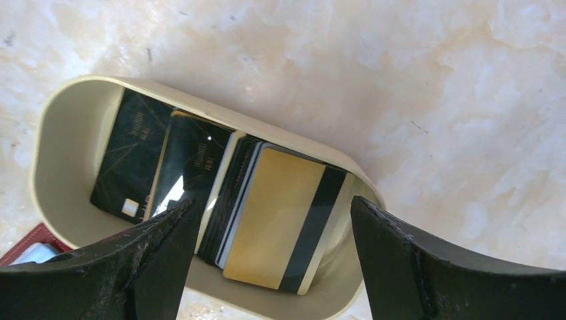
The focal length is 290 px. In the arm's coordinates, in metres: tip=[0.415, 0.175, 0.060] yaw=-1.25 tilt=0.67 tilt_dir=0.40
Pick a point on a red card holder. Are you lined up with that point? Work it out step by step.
Red card holder: at (40, 236)
Where the gripper would land if it went straight down: (277, 192)
Gap right in the image ~ -0.178 m
Gap up in the image ~ -0.046 m
Image right, in the arm's axes = (cos(yaw), sin(yaw)) = (cos(-1.25), sin(-1.25)) = (0.315, -0.949)
Image up, in the arm's axes = (-sin(yaw), cos(yaw)) = (0.949, 0.315)
Move = gap right * image right + gap up * image up = -0.178 * (0.315, -0.949) + (-0.046) * (0.949, 0.315) = (-0.100, 0.154) m
Target = tip + move = (0.415, 0.175) + (-0.100, 0.154) = (0.315, 0.329) m
Distance to move = sqrt((-0.100)**2 + 0.154**2) = 0.184 m
Lined up (within 0.02 m)? 0.184 >= 0.02, so no
